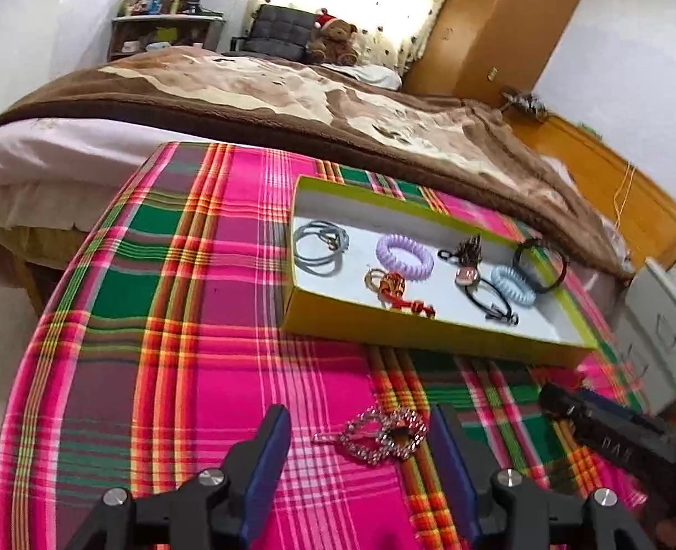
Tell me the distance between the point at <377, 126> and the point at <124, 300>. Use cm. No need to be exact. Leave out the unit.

94

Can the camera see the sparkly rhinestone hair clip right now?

yes

